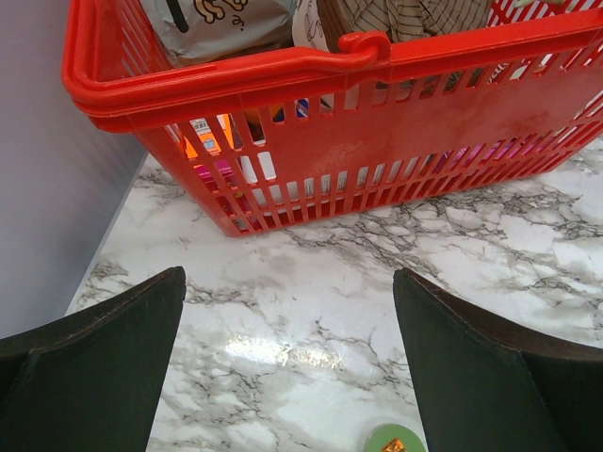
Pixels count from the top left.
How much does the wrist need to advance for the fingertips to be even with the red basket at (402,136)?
Still 0.149 metres.
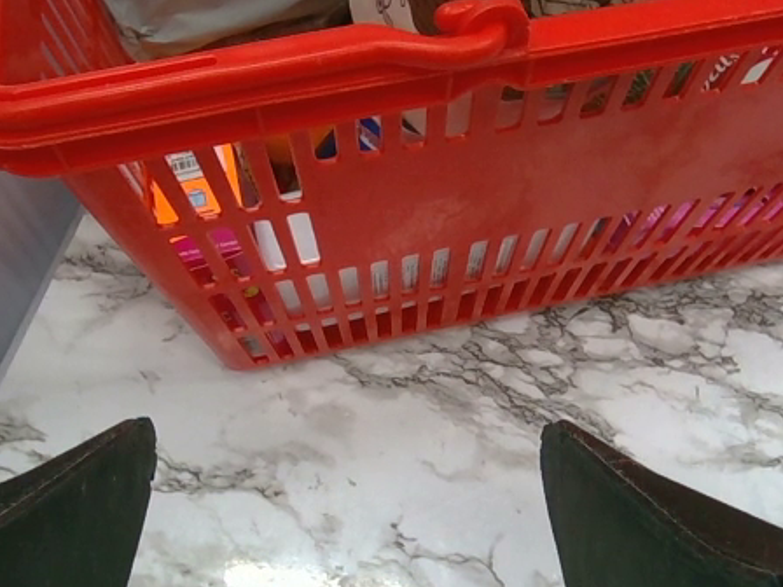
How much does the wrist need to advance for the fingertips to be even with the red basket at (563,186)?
Still 0.153 metres.
